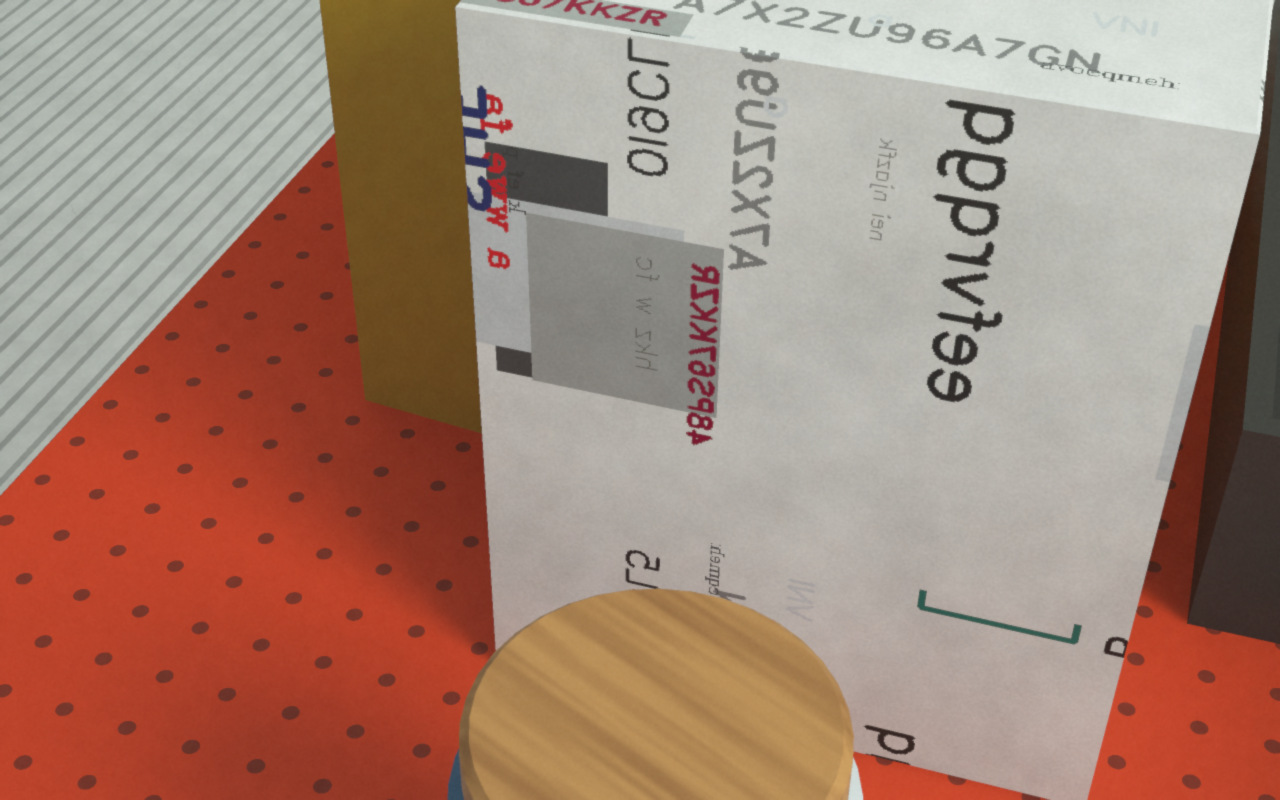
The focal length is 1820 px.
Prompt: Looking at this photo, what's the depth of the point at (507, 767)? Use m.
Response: 0.332

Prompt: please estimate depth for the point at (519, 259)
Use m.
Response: 0.425

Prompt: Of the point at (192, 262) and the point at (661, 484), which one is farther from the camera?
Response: point at (192, 262)

